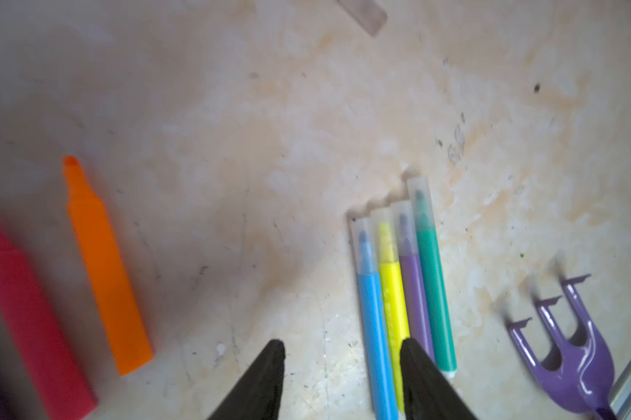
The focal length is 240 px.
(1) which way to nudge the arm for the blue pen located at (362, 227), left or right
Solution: right
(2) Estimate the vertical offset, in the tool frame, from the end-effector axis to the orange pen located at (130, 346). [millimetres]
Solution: 35 mm down
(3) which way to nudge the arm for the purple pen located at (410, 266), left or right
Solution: right
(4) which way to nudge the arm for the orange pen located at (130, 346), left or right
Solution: left
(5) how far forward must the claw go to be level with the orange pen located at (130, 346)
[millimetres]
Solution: 29 mm
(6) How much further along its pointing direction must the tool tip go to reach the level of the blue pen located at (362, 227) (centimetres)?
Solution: 8.2 cm
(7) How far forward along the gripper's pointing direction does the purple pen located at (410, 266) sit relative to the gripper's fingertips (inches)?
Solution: 2.8 in
